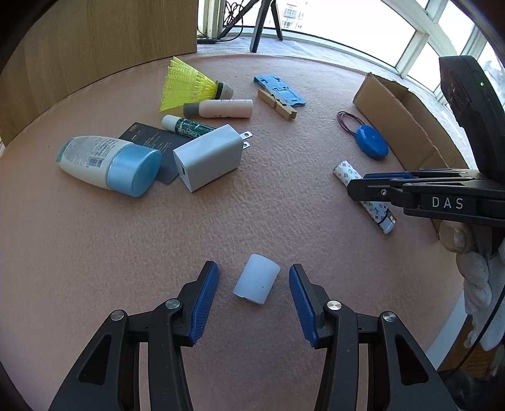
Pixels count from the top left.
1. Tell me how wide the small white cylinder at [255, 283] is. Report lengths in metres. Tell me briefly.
The small white cylinder at [255, 283]: about 0.021 metres.
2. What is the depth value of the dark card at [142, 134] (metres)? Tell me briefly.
I'd estimate 0.162 metres.
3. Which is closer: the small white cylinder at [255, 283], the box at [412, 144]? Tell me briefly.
The small white cylinder, by the look of it.
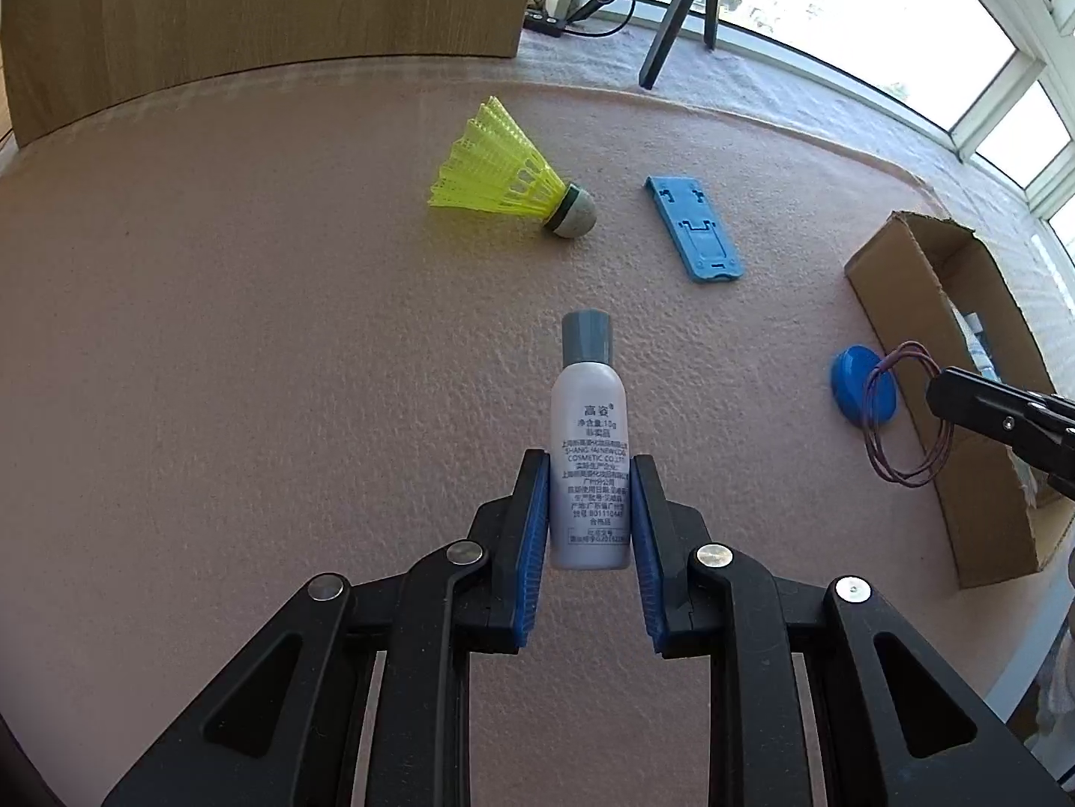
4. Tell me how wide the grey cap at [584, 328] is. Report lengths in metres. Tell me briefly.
The grey cap at [584, 328]: about 0.014 metres.
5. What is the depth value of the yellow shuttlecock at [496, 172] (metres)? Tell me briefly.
I'd estimate 0.194 metres.
